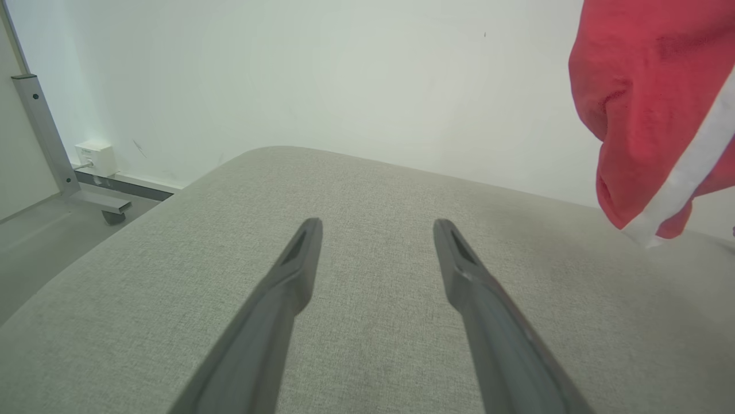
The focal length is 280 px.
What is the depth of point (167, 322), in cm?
20.6
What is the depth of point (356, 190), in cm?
39.0
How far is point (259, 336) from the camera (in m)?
0.064
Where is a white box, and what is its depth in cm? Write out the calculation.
Position in the image: (93, 150)
Edge pixels: (92, 140), (100, 176)
Size in pixels = √((100 - 92)² + (176 - 140)²) = 37 px
Actual size ≈ 10.8 cm
Distance from the camera = focal length · actual size / size in pixels = 280 · 10.8 / 37 = 81.7 cm
